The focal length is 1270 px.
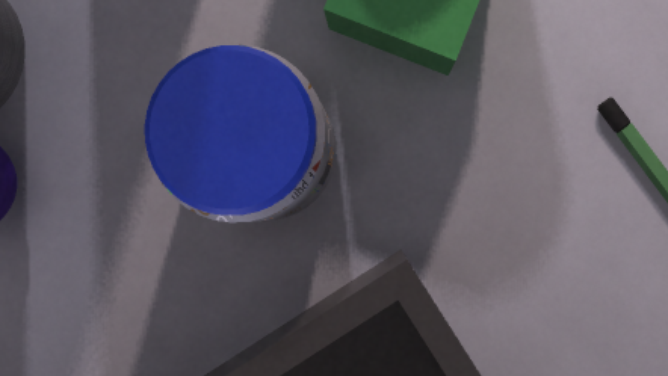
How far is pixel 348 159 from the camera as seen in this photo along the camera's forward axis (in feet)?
1.836

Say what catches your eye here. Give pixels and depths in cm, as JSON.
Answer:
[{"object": "jar", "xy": [239, 135], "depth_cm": 41.5}]

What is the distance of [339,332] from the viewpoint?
0.438 meters

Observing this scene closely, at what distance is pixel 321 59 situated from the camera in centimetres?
56.1

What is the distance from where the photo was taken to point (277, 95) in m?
0.415

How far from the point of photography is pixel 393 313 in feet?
1.819

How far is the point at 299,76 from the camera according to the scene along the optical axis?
434mm
